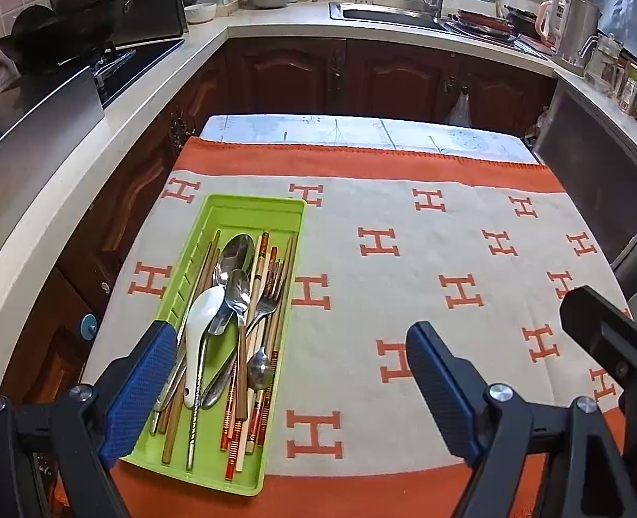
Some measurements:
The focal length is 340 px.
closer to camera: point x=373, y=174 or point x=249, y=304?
Point x=249, y=304.
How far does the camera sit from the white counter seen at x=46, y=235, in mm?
262 mm.
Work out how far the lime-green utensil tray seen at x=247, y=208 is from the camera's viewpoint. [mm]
385 mm.
